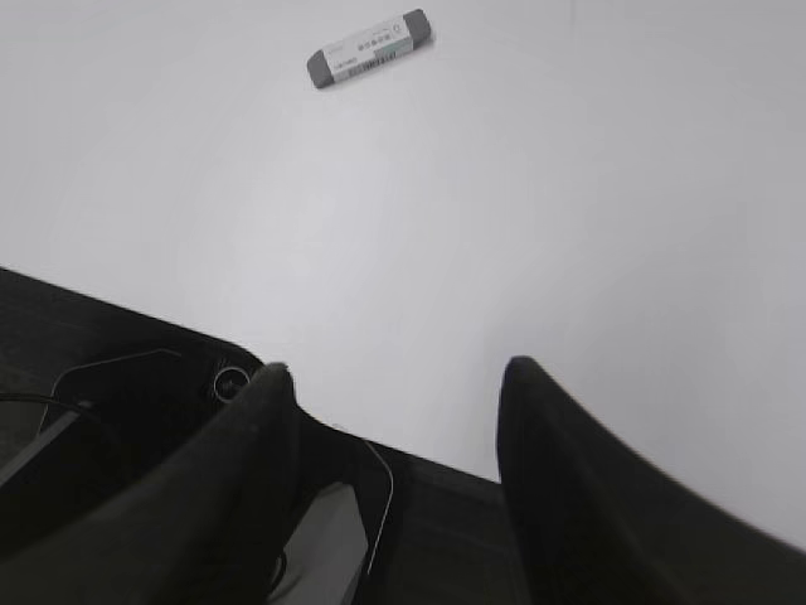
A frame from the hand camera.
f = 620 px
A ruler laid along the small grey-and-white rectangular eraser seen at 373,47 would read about 2.5 in.
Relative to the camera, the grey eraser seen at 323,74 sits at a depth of 12.0 in.
